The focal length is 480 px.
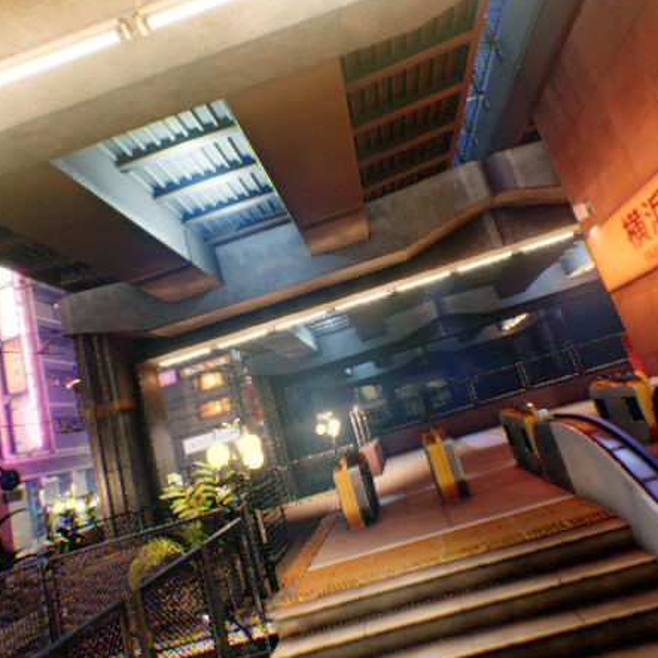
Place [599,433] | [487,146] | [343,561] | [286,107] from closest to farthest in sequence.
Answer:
[599,433] → [343,561] → [286,107] → [487,146]

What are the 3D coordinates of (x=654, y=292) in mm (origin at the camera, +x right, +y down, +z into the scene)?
(7462, -846, 10806)

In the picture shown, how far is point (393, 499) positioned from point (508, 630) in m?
5.75

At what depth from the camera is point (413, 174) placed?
16577 mm

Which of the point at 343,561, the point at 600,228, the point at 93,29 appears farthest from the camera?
the point at 600,228

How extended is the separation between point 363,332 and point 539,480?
87.5 feet

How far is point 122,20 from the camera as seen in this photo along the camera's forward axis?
15.4 ft

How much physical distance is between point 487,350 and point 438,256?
64.5 meters

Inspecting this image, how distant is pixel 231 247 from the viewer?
1705cm

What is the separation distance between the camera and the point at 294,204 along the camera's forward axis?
497 inches

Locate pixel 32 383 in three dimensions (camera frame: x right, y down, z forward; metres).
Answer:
(-17.90, 3.24, 29.08)

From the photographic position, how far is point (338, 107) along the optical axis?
9258mm

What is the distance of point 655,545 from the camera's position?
181 inches

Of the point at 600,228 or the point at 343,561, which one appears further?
the point at 600,228

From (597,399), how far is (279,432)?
30.9 meters

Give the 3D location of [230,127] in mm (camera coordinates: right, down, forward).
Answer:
(-2270, -4645, 10845)

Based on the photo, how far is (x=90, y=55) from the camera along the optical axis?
4.99m

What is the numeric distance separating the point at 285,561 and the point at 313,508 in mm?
4774

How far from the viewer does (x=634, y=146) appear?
32.2ft

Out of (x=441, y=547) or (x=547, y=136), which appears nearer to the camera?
(x=441, y=547)

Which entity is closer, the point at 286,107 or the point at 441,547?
the point at 441,547

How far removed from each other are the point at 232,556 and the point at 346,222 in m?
10.8

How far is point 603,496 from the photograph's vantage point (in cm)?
555
